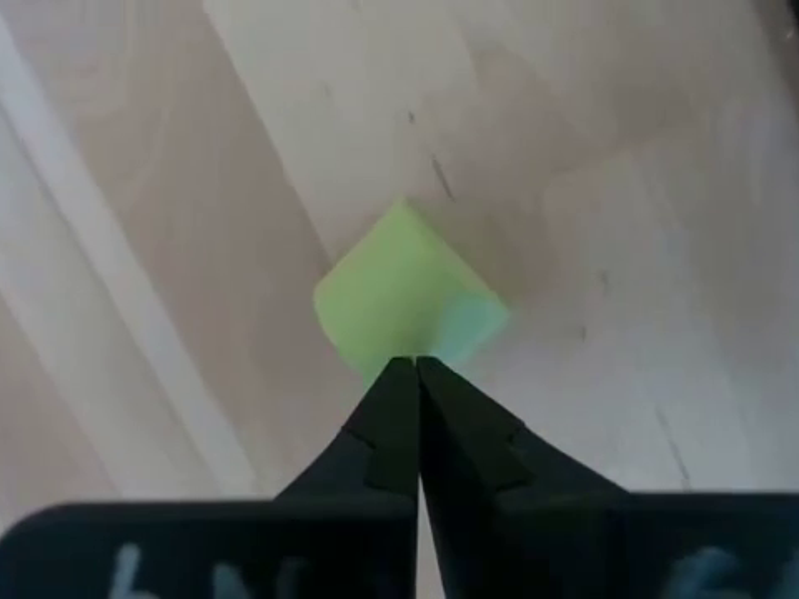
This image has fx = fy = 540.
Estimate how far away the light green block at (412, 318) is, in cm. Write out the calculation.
True span ~ 3.4 cm
Edge pixels: (348, 254), (458, 365)
Span in the image = sqrt((458 - 348)**2 + (365 - 254)**2) = 156 px
Depth = focal length * true span / span in the image = 540 * 3.4 / 156 = 11.8 cm
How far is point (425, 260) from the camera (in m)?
0.109
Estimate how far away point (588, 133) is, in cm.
10.5
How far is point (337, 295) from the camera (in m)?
0.117
